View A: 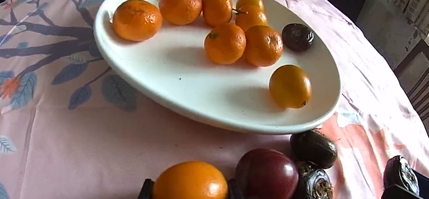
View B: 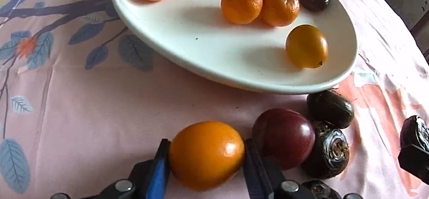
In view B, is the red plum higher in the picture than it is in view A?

Yes.

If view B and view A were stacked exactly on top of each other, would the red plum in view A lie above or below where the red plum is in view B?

Below.

